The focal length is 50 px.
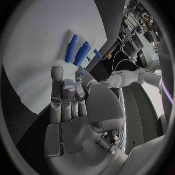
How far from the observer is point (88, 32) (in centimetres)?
10.3

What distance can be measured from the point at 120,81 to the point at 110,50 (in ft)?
4.089

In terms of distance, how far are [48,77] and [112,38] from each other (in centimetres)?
47.2

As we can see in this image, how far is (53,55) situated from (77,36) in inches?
2.40

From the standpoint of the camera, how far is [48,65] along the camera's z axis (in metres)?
0.090

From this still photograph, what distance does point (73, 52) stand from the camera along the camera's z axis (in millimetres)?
118

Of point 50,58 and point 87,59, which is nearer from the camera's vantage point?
point 50,58

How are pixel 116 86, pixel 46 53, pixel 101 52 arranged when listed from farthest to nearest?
pixel 101 52, pixel 116 86, pixel 46 53

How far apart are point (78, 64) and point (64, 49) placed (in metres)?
0.056

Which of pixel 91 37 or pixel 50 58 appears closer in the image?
pixel 50 58

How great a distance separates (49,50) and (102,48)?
1.237 feet

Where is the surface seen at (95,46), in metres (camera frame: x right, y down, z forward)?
(0.037, -0.155, 0.201)

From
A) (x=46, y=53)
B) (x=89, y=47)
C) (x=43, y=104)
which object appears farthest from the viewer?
(x=43, y=104)

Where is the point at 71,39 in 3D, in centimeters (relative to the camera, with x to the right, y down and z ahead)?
(-3.3, -8.0, 8.0)

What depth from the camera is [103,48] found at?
34.3cm

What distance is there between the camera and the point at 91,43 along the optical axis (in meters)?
0.161

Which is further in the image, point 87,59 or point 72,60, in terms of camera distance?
point 87,59

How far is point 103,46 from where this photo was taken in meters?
0.305

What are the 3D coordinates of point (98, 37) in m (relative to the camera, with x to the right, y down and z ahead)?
(0.043, -0.158, 0.156)

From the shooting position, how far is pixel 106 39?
228 mm

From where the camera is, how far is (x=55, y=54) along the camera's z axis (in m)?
0.087

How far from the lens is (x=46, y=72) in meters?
0.097
